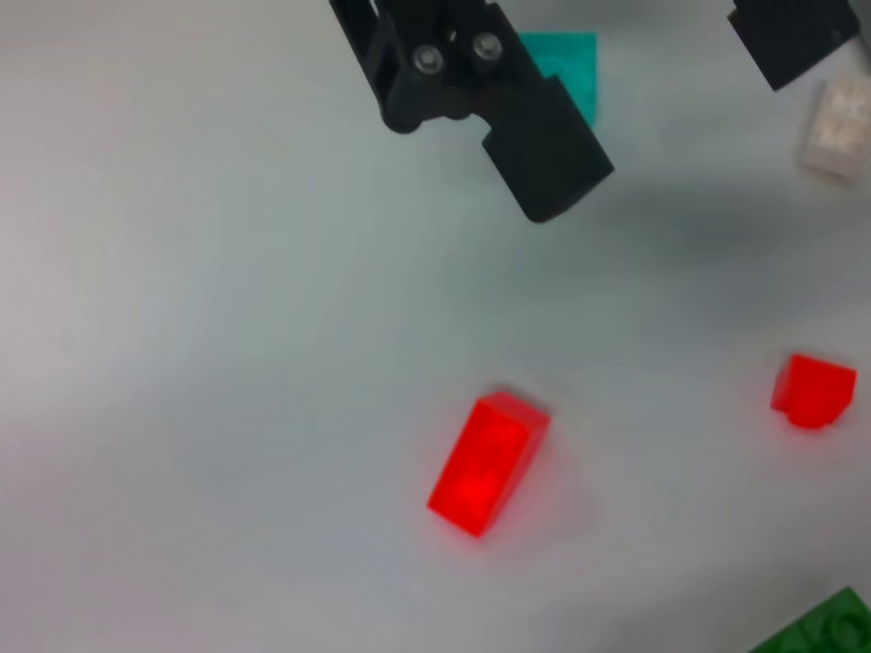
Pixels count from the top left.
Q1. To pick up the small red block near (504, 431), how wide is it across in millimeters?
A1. 18 millimeters

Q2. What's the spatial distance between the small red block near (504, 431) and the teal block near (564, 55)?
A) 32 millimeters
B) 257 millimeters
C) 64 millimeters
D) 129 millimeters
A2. D) 129 millimeters

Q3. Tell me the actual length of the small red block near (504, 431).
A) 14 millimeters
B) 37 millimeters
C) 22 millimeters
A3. B) 37 millimeters

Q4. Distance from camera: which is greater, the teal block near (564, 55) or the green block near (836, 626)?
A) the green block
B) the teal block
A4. B) the teal block

